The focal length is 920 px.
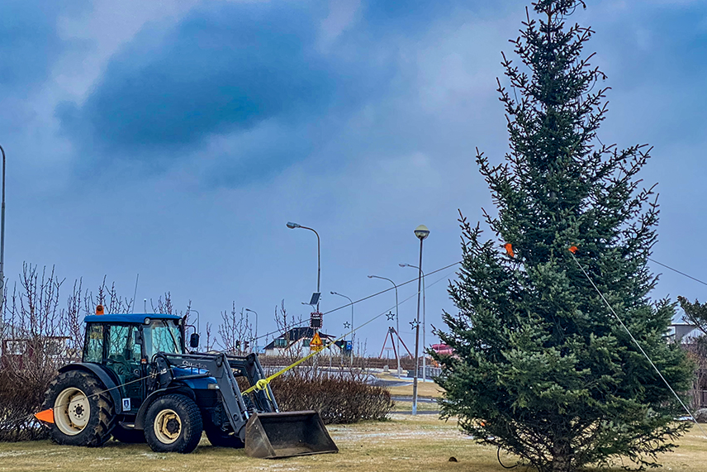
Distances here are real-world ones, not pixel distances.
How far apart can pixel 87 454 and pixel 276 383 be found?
28.4ft

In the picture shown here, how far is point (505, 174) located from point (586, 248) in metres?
1.88

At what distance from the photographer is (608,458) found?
1708 centimetres

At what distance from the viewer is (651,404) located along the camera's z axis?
14327mm

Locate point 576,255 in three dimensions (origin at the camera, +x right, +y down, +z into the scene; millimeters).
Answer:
(3599, 307, 14767)

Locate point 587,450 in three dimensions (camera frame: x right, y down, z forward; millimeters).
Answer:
(3689, 3382, 14426)

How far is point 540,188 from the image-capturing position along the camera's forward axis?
15375mm

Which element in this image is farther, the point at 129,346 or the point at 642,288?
the point at 129,346

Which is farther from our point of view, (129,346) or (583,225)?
(129,346)

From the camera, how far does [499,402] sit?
14.8 metres

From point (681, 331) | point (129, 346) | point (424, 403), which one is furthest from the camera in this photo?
point (681, 331)

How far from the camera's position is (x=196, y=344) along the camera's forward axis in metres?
17.9

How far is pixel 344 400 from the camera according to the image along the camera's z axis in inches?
1049

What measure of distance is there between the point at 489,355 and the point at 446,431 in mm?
10180

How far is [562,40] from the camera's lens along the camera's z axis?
52.2 feet

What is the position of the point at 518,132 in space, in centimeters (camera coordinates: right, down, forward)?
(286, -179, 1586)

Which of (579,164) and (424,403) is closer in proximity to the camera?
(579,164)

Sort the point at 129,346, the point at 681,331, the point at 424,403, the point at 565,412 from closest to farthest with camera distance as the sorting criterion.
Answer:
the point at 565,412 → the point at 129,346 → the point at 424,403 → the point at 681,331

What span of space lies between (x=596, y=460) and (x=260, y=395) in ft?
22.1

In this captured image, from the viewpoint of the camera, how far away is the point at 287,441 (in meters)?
17.3

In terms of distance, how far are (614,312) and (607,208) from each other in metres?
1.95

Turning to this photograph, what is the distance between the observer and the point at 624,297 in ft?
47.1

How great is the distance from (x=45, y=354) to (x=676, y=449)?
16195mm
